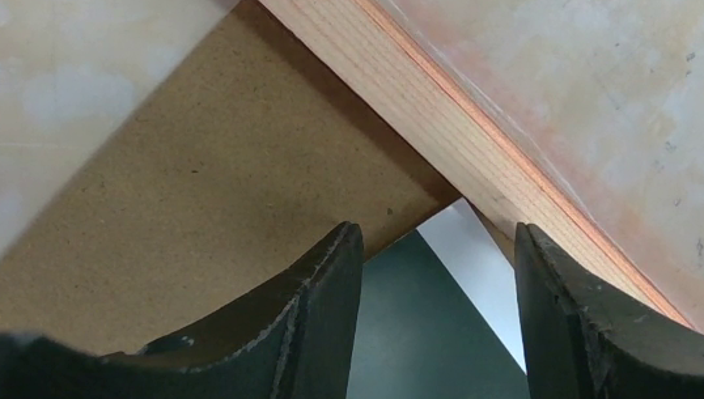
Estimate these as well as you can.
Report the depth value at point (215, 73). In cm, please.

Roughly 15.1cm.

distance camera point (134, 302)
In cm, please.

That's 16.7cm.

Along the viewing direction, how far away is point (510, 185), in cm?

Its depth is about 14.5cm.

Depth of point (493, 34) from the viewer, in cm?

I'd estimate 15.3cm.

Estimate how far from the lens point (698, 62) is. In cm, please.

Its depth is about 15.8cm.

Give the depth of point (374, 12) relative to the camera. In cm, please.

About 13.9cm.

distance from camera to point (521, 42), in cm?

About 15.4cm.

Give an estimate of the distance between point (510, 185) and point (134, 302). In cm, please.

Roughly 10.8cm in a straight line.

